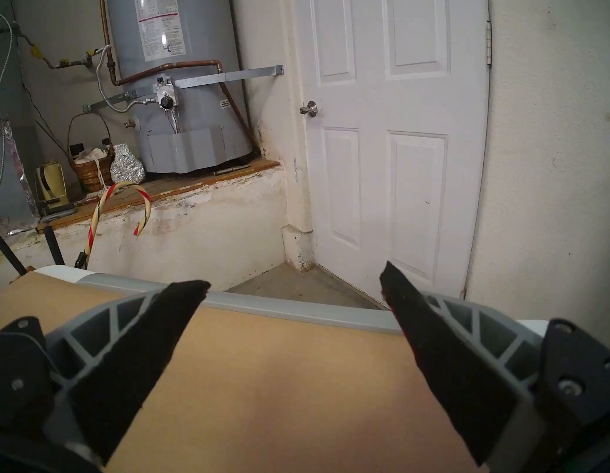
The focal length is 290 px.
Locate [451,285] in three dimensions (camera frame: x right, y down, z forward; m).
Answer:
(0.499, 0.169, 0.962)

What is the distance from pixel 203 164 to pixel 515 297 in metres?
1.32

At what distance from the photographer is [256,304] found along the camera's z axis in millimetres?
261

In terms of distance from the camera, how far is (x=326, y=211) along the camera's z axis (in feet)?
4.59

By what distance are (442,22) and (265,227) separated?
1.19 m

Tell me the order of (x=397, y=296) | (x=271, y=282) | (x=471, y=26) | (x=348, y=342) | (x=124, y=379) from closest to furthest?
1. (x=124, y=379)
2. (x=397, y=296)
3. (x=348, y=342)
4. (x=471, y=26)
5. (x=271, y=282)

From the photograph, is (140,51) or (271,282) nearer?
(140,51)

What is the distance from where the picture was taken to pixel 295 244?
1601 mm

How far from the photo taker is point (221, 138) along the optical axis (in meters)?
1.34

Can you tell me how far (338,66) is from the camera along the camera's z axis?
1010 mm

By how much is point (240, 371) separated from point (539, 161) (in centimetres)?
74.5

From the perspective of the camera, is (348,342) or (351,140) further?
(351,140)

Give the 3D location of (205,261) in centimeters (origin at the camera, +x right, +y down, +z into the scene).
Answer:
(-48.0, 12.3, 136.2)

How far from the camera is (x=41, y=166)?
1016 millimetres

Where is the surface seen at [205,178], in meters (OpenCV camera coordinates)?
(-0.474, -0.273, 1.317)

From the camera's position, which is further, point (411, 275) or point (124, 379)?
point (411, 275)

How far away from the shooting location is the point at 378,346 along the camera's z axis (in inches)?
8.71

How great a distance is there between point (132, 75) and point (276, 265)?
1.24m

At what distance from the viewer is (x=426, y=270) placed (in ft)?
3.39

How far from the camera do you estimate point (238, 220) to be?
4.645ft

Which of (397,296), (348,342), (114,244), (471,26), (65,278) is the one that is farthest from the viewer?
(114,244)

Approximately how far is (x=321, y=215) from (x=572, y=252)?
1027 millimetres

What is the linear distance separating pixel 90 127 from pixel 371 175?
1.45 metres
